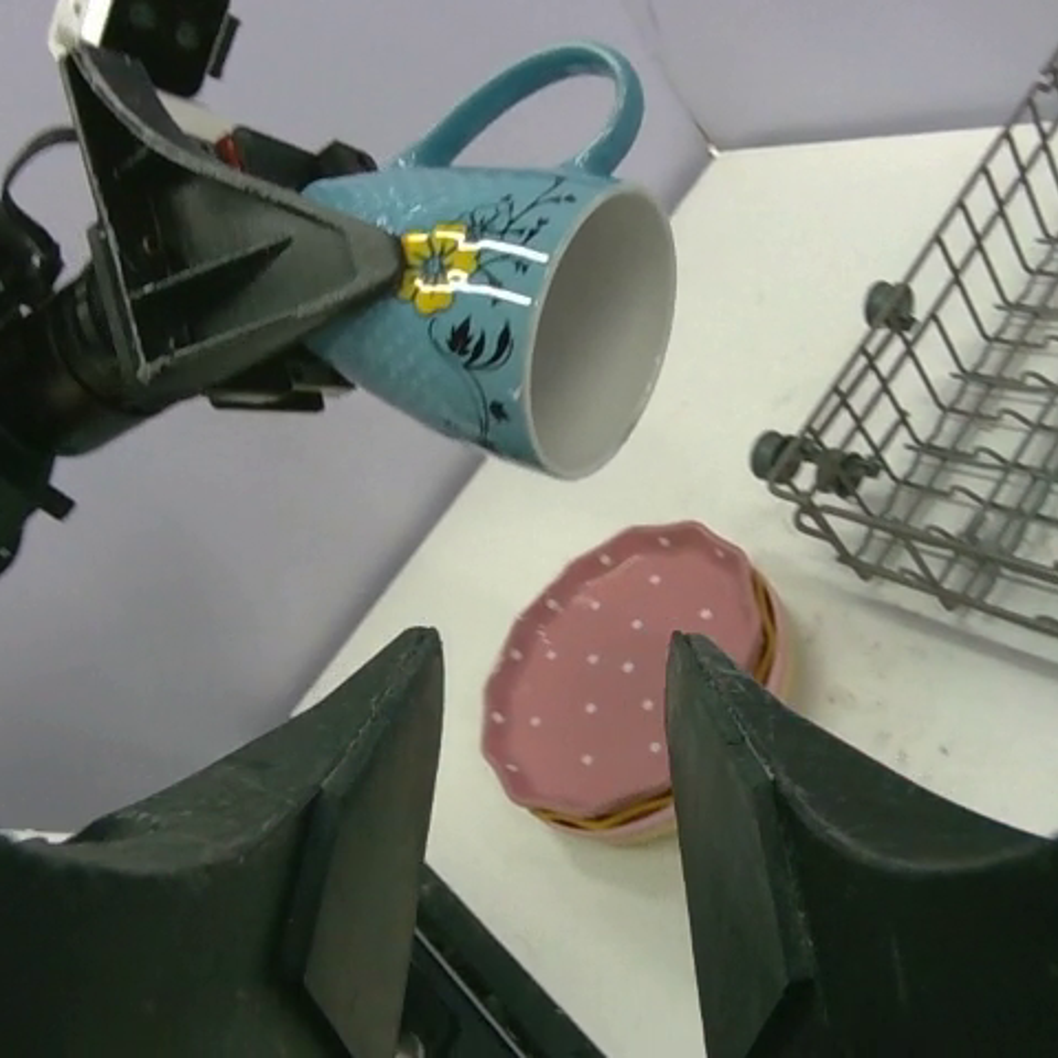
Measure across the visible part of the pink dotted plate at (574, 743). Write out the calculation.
Actual size ≈ 19.6 cm
Opposite edges: (521, 806), (709, 532)
Apparent size = √((709 - 521)² + (806 - 532)²) = 332 px
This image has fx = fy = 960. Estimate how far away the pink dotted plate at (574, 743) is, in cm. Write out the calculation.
Depth = focal length × actual size / apparent size = 960 × 19.6 / 332 = 56.7 cm
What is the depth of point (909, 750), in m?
0.49
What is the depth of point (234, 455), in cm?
79.0
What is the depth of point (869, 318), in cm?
57.9
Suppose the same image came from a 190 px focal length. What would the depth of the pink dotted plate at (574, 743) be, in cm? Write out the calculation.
Depth = focal length × actual size / apparent size = 190 × 19.6 / 332 = 11.2 cm
